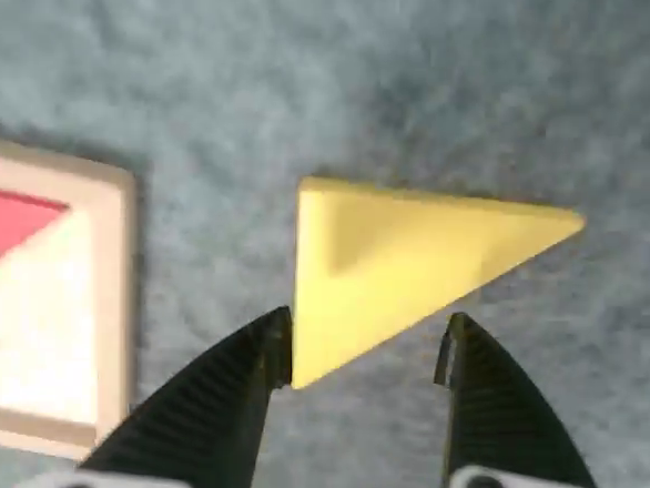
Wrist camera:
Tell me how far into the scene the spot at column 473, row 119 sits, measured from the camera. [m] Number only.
0.123
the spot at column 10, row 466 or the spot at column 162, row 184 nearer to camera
spot at column 162, row 184
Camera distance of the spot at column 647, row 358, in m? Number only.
0.157
